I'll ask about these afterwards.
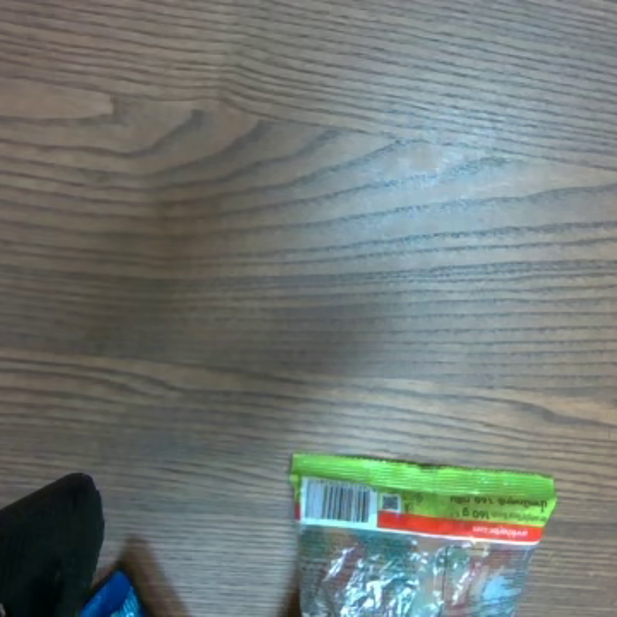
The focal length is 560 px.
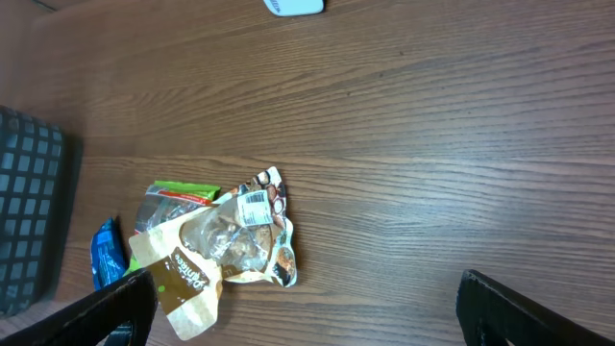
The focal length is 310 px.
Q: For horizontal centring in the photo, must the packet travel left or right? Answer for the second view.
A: Right
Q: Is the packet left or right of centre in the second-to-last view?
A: Right
